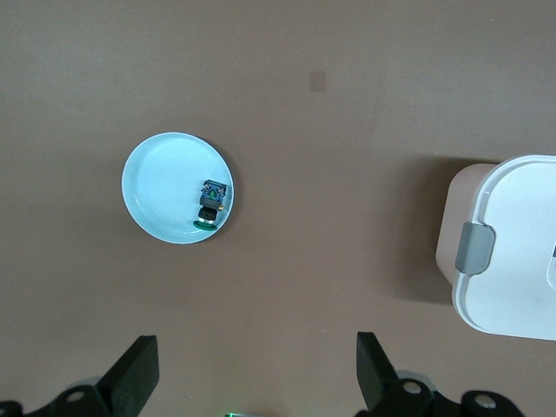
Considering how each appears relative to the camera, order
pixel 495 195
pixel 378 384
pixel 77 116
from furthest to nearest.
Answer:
pixel 77 116 → pixel 495 195 → pixel 378 384

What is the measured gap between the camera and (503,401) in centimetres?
9.3

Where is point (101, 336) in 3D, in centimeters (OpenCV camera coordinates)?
(-34.3, 23.8, 63.9)

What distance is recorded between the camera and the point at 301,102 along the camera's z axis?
0.52 meters

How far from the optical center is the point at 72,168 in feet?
1.85

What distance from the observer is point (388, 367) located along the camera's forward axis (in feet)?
0.39

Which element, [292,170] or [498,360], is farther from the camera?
[498,360]

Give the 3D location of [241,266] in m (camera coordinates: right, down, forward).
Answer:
(-0.070, 0.095, 0.594)

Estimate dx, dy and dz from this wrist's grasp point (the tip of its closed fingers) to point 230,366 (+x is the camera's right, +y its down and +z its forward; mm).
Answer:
(-86, 233, 479)

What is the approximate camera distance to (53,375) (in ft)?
2.18

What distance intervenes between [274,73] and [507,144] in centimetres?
38.4

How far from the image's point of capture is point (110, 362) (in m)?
0.65

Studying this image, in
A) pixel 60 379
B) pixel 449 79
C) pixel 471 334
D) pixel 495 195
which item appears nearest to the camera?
pixel 495 195

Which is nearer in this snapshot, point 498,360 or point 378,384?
point 378,384

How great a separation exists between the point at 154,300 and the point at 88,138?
0.30m

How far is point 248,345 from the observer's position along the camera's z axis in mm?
631

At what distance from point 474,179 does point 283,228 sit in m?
0.29

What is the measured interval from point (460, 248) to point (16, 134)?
27.53 inches

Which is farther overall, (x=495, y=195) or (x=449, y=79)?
(x=449, y=79)

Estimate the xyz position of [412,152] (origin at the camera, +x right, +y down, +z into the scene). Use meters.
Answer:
(0.210, -0.095, 0.535)

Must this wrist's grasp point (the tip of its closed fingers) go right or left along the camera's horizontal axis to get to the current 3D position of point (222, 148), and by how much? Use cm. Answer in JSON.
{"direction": "left", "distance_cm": 8.3}

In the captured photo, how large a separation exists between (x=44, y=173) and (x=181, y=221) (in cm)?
24.5

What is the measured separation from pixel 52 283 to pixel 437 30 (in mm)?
775

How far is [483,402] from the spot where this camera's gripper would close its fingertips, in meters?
0.10

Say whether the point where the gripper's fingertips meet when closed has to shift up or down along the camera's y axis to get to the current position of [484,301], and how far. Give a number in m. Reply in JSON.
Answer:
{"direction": "down", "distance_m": 0.051}

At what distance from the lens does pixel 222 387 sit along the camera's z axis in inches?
25.78

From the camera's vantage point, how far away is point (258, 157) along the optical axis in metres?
0.55
